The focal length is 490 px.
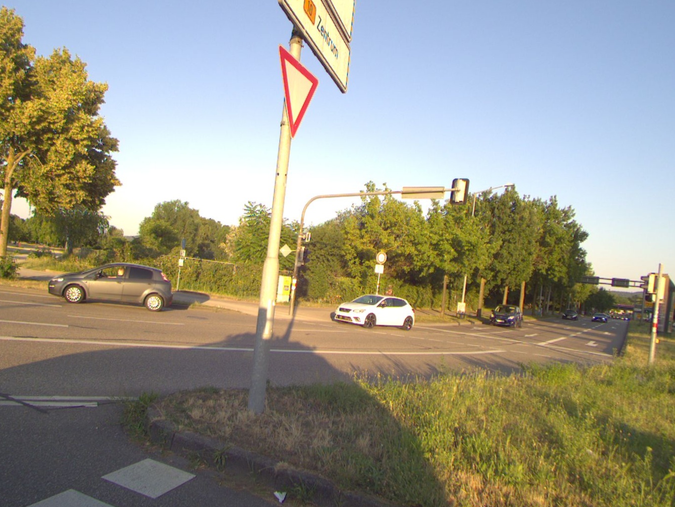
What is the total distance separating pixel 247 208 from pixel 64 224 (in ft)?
77.9

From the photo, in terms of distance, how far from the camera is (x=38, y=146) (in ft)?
58.6

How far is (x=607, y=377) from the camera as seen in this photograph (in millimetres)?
11252

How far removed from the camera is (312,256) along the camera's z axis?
32.8 m

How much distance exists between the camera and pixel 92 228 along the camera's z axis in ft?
152

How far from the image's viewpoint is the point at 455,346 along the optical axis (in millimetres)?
17086

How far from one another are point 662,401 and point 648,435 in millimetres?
3265

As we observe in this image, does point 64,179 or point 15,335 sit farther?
point 64,179

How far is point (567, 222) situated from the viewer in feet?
193

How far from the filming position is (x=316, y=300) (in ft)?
111

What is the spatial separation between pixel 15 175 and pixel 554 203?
54.9 metres

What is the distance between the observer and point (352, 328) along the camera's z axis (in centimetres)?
2015

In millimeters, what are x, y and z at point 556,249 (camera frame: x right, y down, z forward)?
(23386, -325, 55817)

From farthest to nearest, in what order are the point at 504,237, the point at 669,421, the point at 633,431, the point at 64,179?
the point at 504,237
the point at 64,179
the point at 669,421
the point at 633,431

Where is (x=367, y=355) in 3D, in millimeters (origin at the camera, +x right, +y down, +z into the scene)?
(719, 2376, 11953)

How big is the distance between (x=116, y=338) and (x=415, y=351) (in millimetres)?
8165

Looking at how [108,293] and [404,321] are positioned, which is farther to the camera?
[404,321]

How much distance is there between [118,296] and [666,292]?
18.8 m

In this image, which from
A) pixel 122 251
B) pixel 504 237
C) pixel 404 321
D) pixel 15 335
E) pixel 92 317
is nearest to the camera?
pixel 15 335

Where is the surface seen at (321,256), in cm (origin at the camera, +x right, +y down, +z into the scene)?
(-115, 22, 3338)

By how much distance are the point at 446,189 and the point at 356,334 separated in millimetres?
6554

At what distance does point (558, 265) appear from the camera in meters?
57.6
